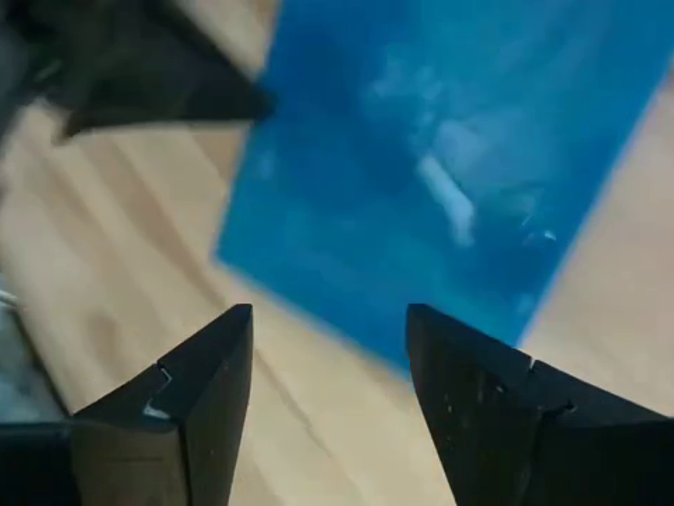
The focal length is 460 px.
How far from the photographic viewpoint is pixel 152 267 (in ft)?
0.860

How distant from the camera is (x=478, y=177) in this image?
6.65 inches

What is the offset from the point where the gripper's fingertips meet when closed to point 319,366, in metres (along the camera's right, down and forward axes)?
(-0.009, 0.033, 0.101)

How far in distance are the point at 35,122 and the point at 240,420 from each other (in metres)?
0.322

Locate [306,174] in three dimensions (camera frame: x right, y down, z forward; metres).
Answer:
(-0.014, -0.035, 0.203)

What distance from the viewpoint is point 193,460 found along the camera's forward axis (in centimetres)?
6.0

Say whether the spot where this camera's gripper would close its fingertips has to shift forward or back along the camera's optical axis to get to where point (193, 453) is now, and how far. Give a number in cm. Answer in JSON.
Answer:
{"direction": "back", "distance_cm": 4.9}

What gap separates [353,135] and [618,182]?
0.310ft

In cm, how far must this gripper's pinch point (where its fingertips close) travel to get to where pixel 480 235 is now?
8.4

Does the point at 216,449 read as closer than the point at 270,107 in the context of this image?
Yes

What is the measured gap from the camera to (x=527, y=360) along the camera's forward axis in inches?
3.05

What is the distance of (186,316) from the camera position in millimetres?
252

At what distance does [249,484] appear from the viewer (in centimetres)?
24.1

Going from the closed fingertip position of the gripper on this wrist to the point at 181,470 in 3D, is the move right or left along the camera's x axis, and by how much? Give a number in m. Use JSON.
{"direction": "left", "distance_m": 0.020}

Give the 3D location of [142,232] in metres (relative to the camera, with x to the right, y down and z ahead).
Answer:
(-0.117, -0.012, 0.263)

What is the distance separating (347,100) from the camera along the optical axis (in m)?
0.189

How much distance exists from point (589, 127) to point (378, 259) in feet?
0.282

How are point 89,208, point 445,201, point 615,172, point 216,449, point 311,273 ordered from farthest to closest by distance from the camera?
point 89,208 → point 311,273 → point 445,201 → point 615,172 → point 216,449

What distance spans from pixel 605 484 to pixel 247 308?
0.071 meters

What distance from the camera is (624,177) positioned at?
14.8cm

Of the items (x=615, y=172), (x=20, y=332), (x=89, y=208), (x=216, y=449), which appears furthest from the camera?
(x=20, y=332)

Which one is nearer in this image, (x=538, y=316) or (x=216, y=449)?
(x=216, y=449)

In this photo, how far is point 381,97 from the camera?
0.182 metres

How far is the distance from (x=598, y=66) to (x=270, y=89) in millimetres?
127

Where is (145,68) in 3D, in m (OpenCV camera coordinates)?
(-0.070, -0.067, 0.159)

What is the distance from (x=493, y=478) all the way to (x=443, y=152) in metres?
0.126

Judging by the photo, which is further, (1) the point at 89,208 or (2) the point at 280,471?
(1) the point at 89,208
